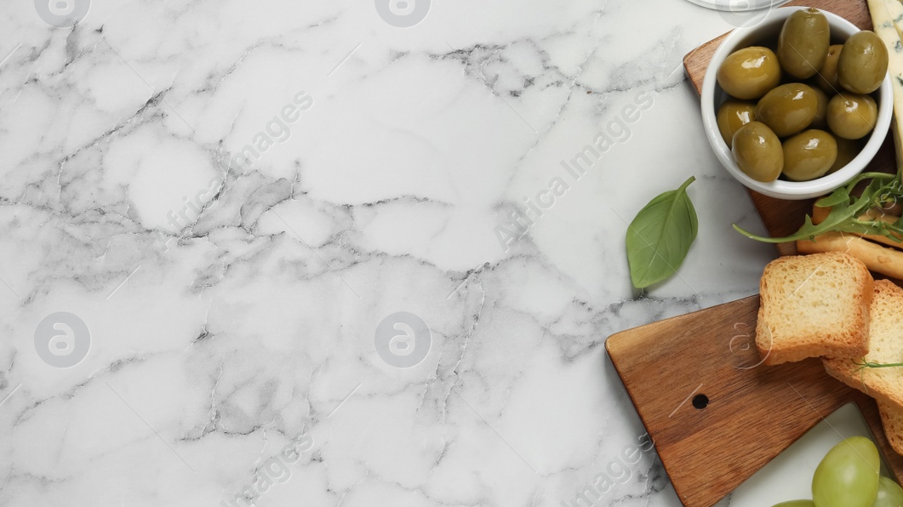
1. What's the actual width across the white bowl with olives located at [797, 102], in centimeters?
about 6.7 cm
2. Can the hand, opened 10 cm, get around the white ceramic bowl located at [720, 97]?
yep
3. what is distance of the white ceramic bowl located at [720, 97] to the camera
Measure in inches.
about 17.7 in
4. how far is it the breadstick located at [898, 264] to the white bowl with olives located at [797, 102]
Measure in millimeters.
about 77 mm
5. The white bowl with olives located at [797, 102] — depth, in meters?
about 0.426 m
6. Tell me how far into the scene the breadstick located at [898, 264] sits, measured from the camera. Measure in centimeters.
about 46.0 cm
